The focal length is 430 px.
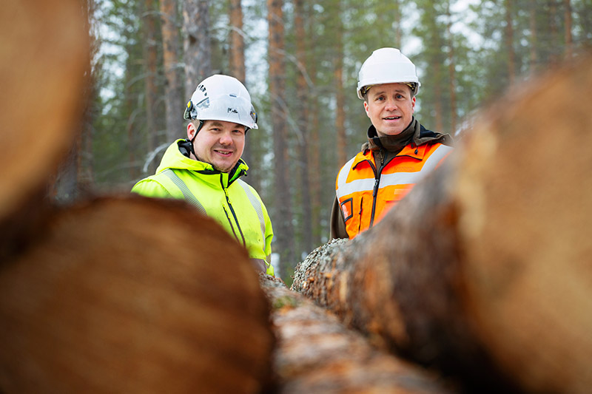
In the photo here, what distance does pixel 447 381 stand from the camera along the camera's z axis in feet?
4.03

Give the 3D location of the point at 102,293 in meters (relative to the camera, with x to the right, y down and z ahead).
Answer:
(-0.48, 0.24, 1.07)

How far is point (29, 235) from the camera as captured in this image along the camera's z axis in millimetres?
1077

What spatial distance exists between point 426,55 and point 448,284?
897 inches

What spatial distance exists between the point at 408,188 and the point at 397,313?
2.57m

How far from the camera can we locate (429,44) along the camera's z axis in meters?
21.9

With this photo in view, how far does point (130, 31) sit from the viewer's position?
15.5 m

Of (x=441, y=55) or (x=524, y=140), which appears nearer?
(x=524, y=140)

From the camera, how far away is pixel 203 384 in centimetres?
110

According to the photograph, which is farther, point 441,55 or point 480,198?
point 441,55

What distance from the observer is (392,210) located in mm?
1594

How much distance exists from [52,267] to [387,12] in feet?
74.8

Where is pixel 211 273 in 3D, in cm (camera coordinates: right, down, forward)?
(-23, 21, 118)

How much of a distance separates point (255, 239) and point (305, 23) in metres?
14.2

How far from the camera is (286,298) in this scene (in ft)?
7.05

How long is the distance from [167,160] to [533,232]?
328 cm

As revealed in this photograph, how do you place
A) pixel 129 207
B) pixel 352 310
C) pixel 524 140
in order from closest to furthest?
1. pixel 524 140
2. pixel 129 207
3. pixel 352 310

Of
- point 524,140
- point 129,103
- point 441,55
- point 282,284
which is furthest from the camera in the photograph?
point 441,55

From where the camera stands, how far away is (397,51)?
4156mm

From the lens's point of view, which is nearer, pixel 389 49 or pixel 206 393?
pixel 206 393

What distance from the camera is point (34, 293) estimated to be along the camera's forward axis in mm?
1043

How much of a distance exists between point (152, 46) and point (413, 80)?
12.6 metres

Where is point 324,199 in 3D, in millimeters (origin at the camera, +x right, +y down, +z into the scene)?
(1742, 136, 26328)
